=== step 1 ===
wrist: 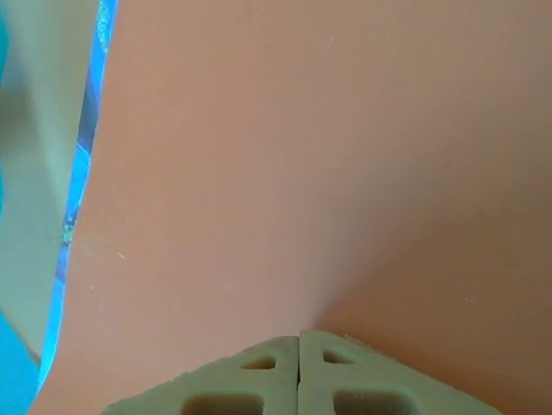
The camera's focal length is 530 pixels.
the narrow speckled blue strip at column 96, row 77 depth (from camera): 12.5 centimeters
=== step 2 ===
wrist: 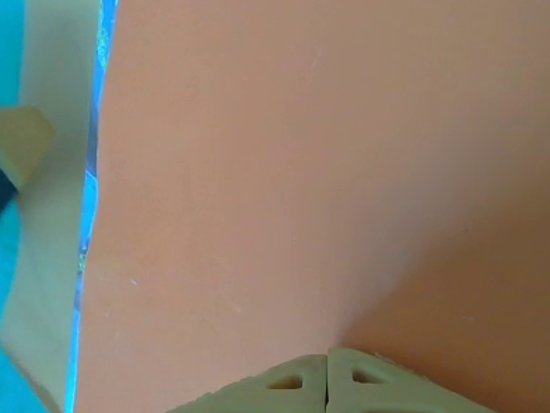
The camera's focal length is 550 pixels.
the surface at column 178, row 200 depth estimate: 11.9 centimeters
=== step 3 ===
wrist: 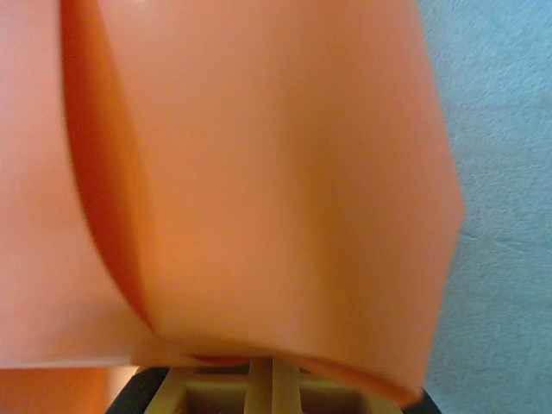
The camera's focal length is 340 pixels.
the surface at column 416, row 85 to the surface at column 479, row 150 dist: 2.3 centimeters
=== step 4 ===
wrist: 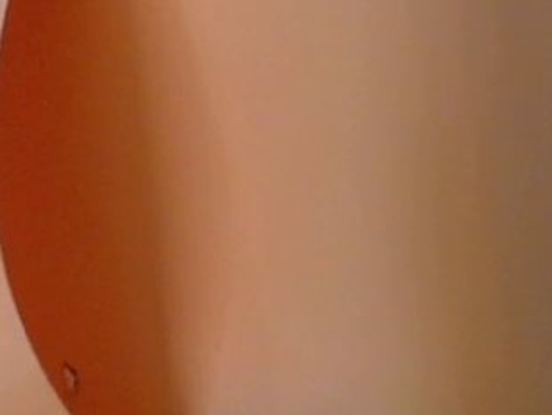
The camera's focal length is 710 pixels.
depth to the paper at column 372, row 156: 6.9 centimeters
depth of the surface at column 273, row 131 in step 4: 7.1 centimeters
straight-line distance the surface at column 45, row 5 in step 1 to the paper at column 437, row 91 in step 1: 25.8 centimeters
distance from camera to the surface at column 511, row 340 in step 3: 7.8 centimeters
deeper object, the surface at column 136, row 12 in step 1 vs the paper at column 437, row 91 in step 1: the surface at column 136, row 12 in step 1
